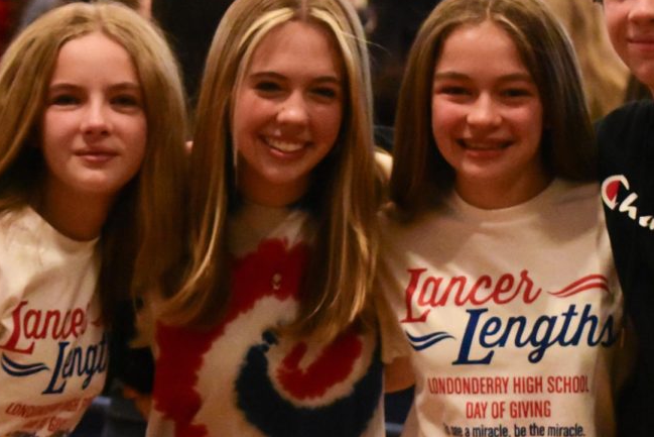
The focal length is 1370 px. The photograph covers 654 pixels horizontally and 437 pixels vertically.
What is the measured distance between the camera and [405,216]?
6.88 feet

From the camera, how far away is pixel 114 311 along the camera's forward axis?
209 centimetres

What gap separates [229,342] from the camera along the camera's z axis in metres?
2.09

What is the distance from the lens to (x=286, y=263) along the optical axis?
2.10 meters

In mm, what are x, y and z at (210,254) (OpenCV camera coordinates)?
(-171, 53, 2018)

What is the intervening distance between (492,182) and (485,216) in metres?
0.05

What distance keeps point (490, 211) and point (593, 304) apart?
207mm

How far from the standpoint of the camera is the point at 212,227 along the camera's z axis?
205 centimetres

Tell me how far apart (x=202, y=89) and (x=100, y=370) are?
457mm

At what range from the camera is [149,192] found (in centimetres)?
204

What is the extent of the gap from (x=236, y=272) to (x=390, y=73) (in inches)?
59.2

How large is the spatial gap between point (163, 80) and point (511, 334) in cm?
64

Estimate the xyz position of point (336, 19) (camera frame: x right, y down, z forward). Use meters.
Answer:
(0.01, -0.30, 2.08)

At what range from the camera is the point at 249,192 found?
2.13m

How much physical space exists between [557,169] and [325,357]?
452 mm

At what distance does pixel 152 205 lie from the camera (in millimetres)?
2033

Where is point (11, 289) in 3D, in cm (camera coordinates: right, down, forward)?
(-44, 10, 195)

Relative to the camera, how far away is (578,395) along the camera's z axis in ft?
6.30
